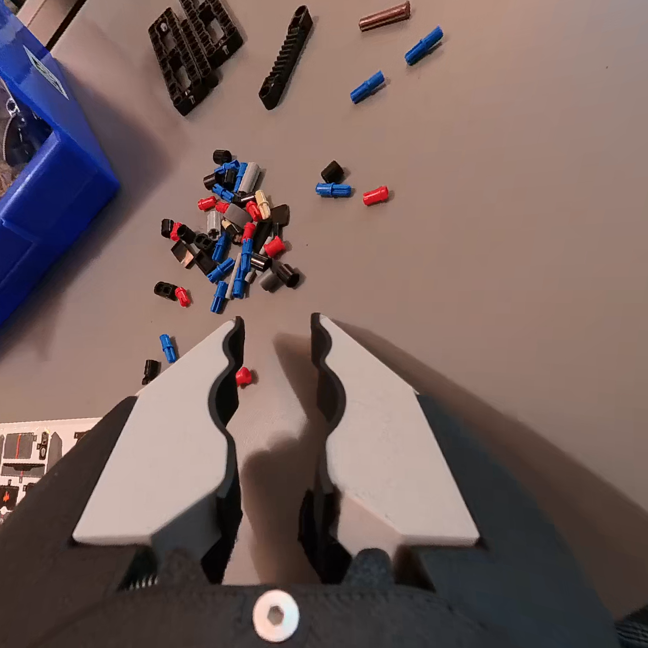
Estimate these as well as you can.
**Question:** Which would the camera see as farther away: the spot at column 632, row 640 or the black beam seen at column 286, row 57?
[A] the black beam seen at column 286, row 57
[B] the spot at column 632, row 640
**Answer:** [A]

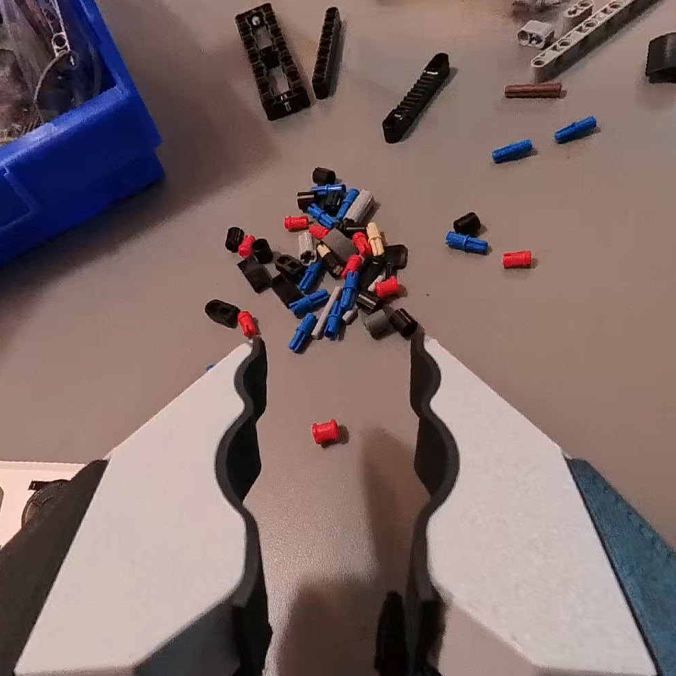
**Question:** Which would the camera see as farther away: the spot at column 450, row 509 or the small red pin seen at column 325, row 432?
[A] the spot at column 450, row 509
[B] the small red pin seen at column 325, row 432
**Answer:** [B]

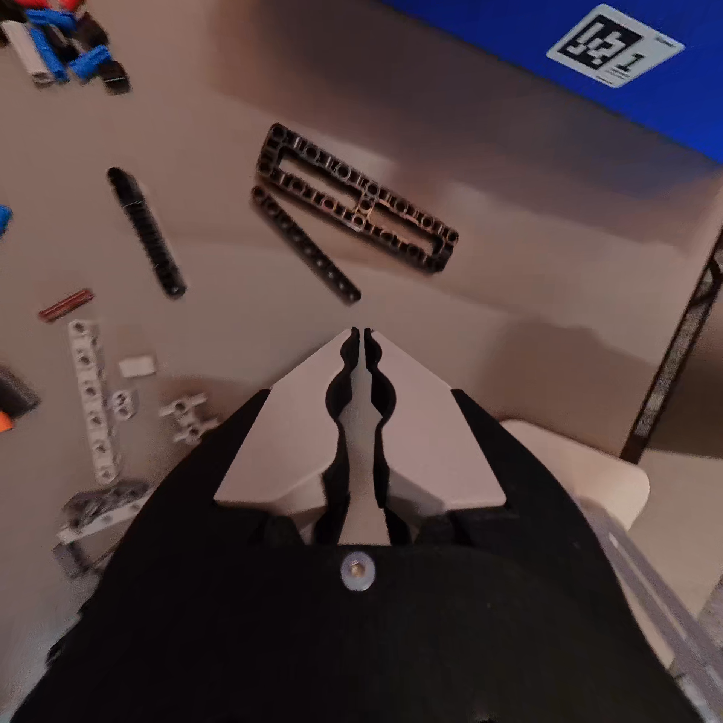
**Question:** Which would the camera see as farther away: the spot at column 61, row 491 or the spot at column 183, row 498?
[A] the spot at column 61, row 491
[B] the spot at column 183, row 498
**Answer:** [A]

